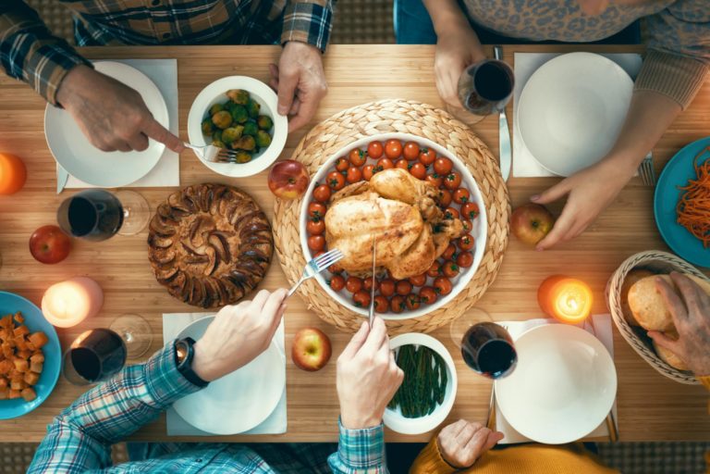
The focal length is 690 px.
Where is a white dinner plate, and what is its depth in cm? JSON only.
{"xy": [99, 159], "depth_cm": 131.5}
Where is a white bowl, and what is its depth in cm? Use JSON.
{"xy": [474, 230], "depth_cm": 128.4}
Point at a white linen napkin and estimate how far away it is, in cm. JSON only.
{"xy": [522, 79], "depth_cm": 134.1}
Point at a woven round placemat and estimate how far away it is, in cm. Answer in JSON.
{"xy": [418, 127], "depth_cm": 130.2}
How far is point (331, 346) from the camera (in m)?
1.33
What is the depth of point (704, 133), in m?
1.35
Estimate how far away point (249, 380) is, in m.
1.32
